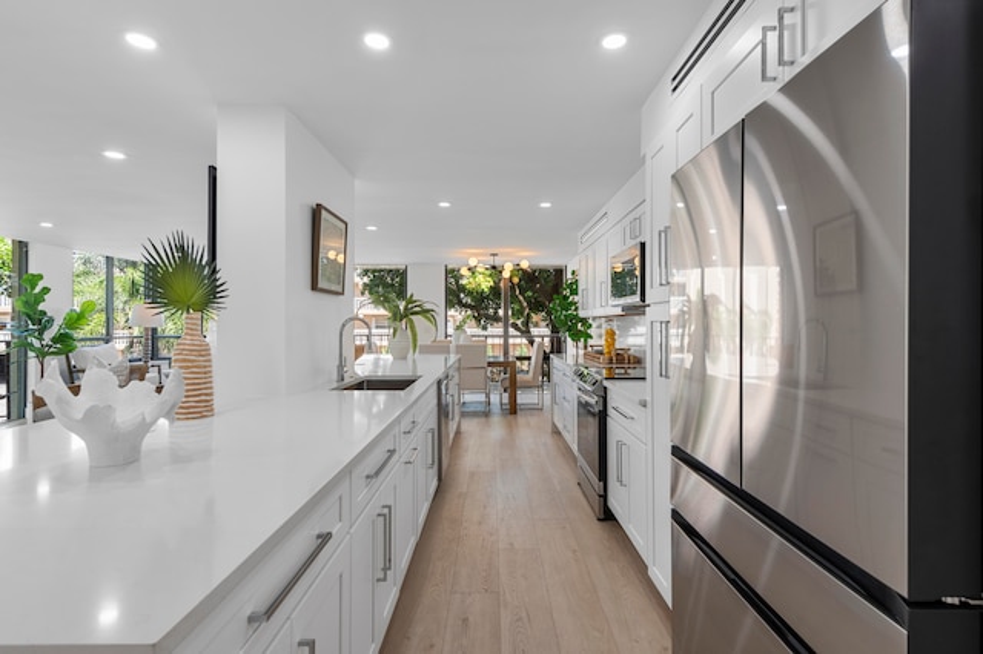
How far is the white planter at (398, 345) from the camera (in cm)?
493.4
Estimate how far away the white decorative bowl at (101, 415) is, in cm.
128.3
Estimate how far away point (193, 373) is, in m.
1.900
